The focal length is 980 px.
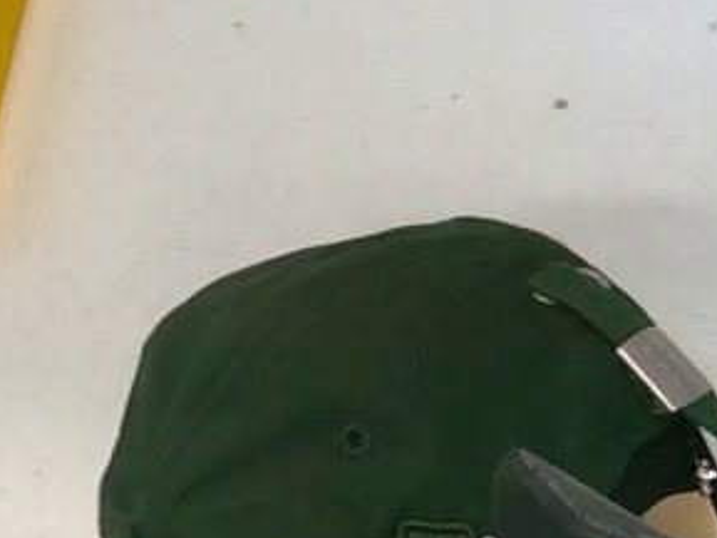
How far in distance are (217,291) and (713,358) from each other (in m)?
0.246

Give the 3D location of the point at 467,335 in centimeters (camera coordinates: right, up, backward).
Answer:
(2.6, -1.7, -23.9)

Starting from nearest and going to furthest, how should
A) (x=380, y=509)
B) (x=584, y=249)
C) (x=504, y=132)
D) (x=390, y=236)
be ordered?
(x=380, y=509) < (x=390, y=236) < (x=584, y=249) < (x=504, y=132)

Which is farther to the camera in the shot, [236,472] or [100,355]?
[100,355]

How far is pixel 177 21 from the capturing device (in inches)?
24.20

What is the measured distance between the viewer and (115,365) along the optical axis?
1.839ft

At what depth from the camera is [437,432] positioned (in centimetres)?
22.5

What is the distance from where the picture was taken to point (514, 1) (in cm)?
51.6

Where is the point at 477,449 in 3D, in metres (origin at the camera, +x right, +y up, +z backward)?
(0.027, -0.042, -0.223)

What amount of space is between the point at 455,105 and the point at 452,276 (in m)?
0.276

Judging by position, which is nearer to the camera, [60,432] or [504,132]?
[504,132]

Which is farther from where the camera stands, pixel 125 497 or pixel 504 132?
pixel 504 132

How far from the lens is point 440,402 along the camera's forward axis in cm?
22.8

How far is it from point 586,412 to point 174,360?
0.106 meters

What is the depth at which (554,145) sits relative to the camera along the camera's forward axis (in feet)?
1.585

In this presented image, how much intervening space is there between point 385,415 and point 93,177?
1.413ft

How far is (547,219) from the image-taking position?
0.474 meters

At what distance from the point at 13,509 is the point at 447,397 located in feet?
1.383

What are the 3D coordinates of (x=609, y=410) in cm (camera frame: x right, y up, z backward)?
(5.9, -3.4, -23.2)

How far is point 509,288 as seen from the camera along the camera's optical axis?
25.1cm

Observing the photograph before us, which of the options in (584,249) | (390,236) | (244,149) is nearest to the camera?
(390,236)

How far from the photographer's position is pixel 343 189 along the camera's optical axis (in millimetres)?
527

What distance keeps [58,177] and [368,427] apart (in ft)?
1.493
